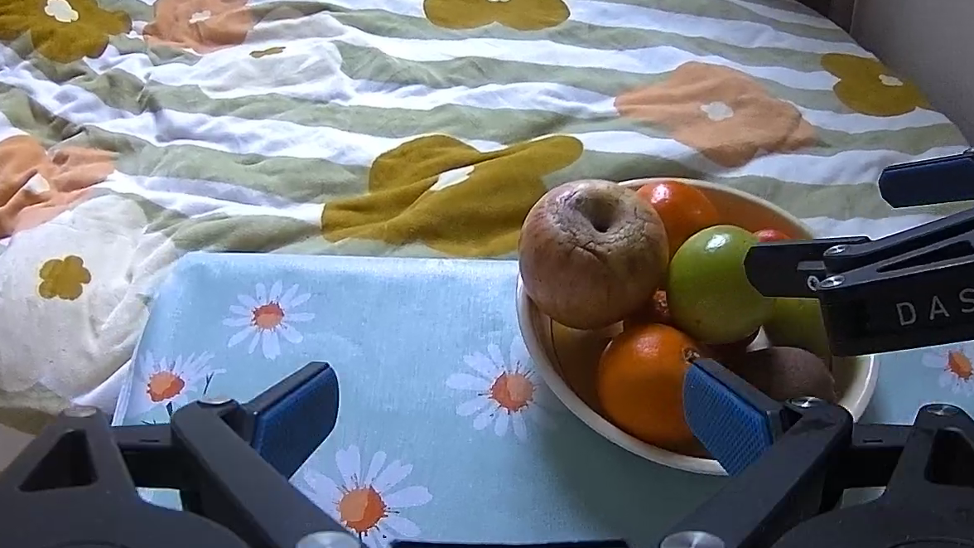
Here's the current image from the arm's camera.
<question>Looking at the picture, what's the actual width of the wrinkled brown apple at (591, 244)?</question>
<answer>68 millimeters</answer>
<question>Give me the depth of the flowered duvet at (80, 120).</question>
<answer>796 millimeters</answer>
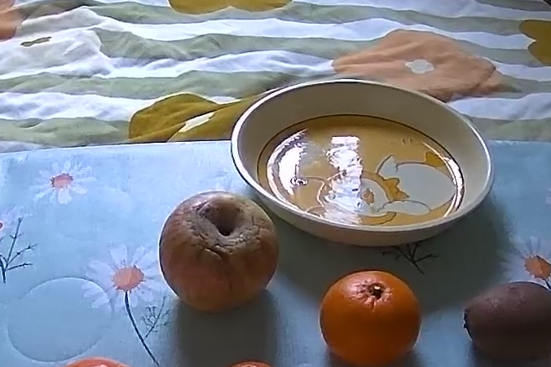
<question>Give me the depth of the wrinkled brown apple.</question>
<answer>341 millimeters</answer>
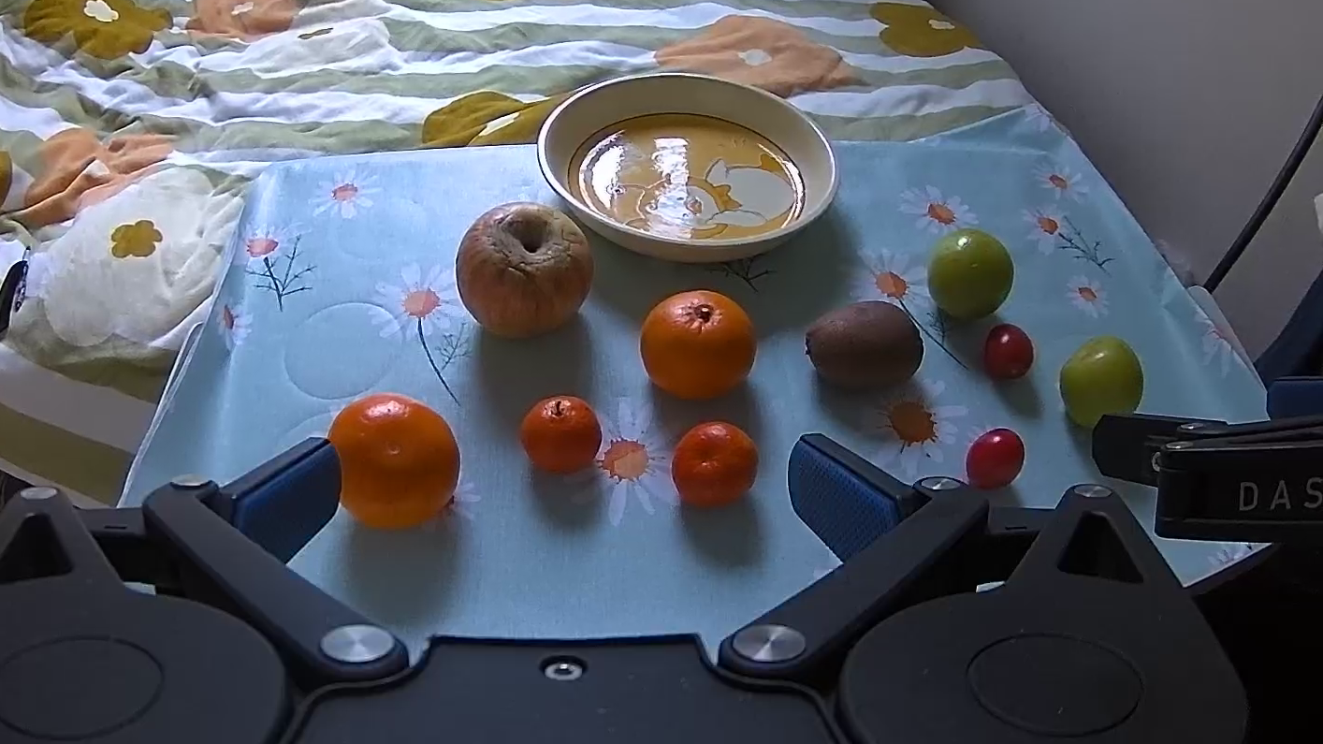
<question>Give me the depth of the cream bowl.</question>
<answer>511 millimeters</answer>
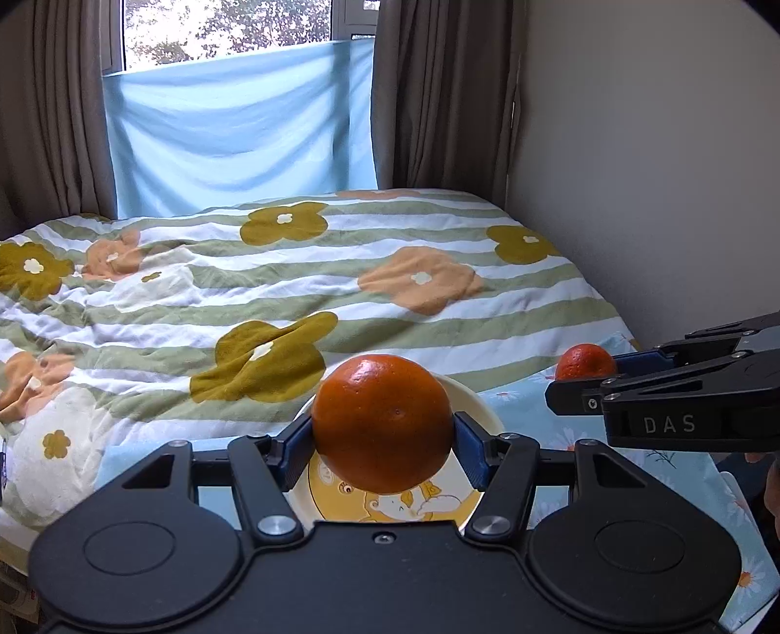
<question>Give me the depth of the flowered quilt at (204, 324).</question>
<answer>725 millimeters</answer>
